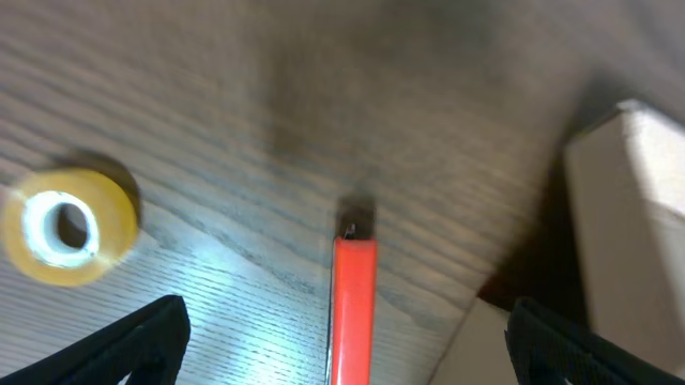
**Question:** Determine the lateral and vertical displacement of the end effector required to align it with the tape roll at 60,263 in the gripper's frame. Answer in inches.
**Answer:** 5.5 to the left, 1.3 down

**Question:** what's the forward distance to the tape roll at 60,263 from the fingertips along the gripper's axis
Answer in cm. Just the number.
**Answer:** 6.5

